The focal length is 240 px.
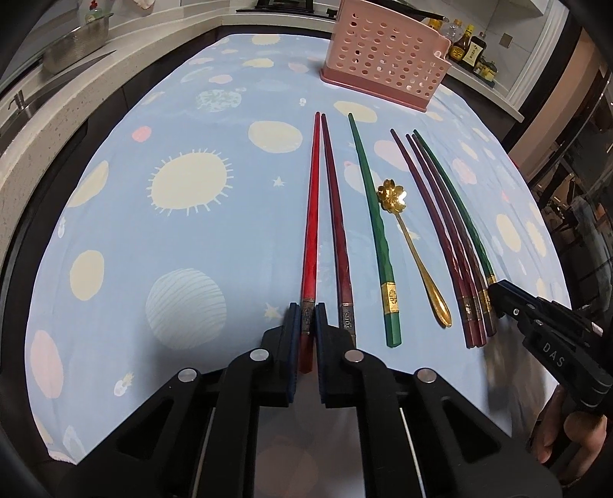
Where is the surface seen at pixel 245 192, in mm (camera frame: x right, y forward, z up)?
(-43, 158, 40)

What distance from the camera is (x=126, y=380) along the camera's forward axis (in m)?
0.085

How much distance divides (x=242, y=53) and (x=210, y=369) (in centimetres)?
47.0

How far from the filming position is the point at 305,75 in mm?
281

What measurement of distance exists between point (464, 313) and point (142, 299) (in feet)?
0.704

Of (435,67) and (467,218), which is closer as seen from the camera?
(467,218)

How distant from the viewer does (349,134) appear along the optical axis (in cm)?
21.6

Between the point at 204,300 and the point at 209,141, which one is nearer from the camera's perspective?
the point at 204,300

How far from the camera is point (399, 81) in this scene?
27.0 centimetres

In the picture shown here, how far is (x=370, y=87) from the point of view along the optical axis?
284 mm

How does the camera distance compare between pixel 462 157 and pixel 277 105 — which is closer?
pixel 277 105

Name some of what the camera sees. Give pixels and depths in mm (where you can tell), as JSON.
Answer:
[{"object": "metal bowl", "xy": [72, 50]}, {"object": "bright red chopstick", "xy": [311, 214], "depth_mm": 159}, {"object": "gold flower spoon", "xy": [414, 249], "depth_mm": 162}, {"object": "blue patterned cloth", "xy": [191, 249], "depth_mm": 131}]

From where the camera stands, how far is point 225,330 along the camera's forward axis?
0.113m

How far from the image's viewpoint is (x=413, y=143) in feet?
0.768

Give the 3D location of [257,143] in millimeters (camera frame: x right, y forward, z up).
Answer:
(-43, 184, 90)

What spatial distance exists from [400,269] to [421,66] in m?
0.317

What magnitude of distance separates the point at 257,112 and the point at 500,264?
0.957ft

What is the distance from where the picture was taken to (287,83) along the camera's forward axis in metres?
0.255
